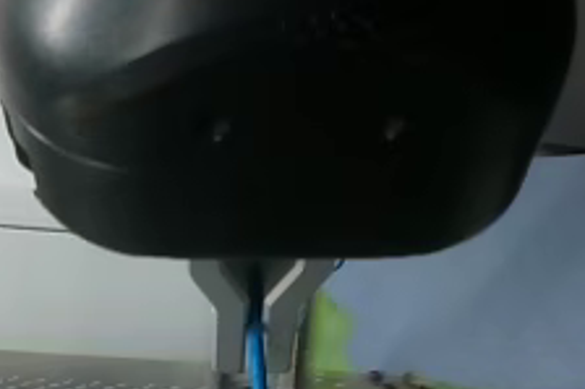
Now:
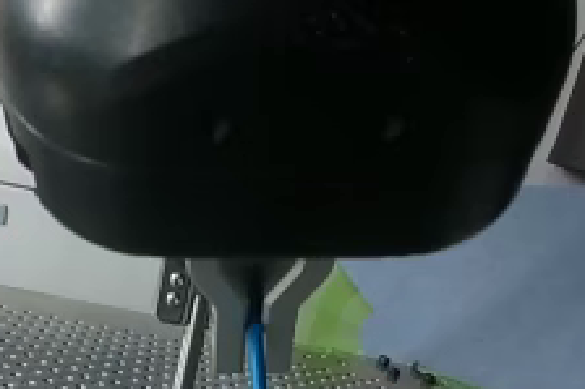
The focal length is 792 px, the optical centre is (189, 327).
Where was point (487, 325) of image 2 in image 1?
[462, 314]
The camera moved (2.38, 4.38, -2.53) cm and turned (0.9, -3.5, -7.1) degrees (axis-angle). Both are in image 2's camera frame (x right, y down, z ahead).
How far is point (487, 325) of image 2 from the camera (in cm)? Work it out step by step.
In image 1: (462, 314)
Lens distortion: small
With the camera's turn undone = (462, 314) rotated by (-0.9, 3.5, 7.1) degrees = (516, 364)
Shift in y = 364 − 325 = 39 px
Pixels from centre = 364 − 327 = 37 px
Depth = (focal length × move down − pixels from centre × move ahead) / shift = (792 × 4.38 − 37 × (-2.53)) / 39 = (3468.96 − (-93.61)) / 39 = 3562.57 / 39 = 91.3 cm
